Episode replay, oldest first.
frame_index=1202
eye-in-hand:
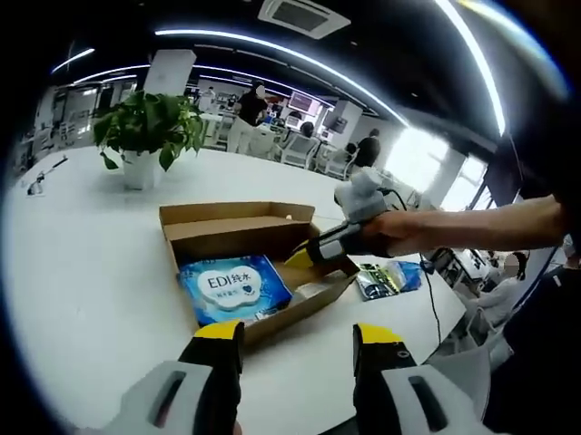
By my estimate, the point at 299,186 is 87 cm from the camera.
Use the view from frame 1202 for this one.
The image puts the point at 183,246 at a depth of 24 cm.
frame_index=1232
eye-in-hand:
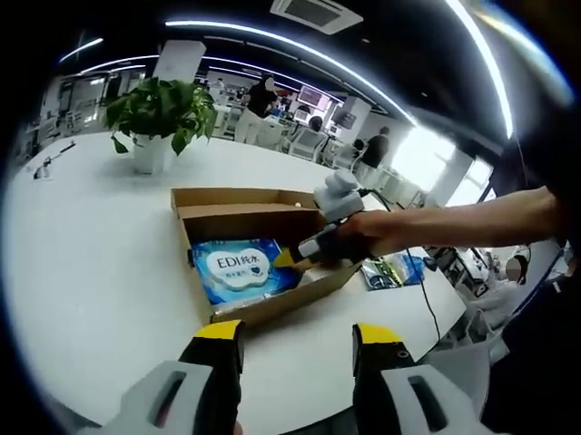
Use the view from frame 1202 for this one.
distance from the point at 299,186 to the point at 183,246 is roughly 70 cm
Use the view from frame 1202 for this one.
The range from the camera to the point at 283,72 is 391 cm.
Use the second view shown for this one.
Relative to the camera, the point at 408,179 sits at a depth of 426 cm.
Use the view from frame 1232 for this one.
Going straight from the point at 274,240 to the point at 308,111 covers 353 cm.
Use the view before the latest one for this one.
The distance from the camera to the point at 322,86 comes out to 429 cm.
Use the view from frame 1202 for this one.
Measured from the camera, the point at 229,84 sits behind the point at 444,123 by 139 cm.
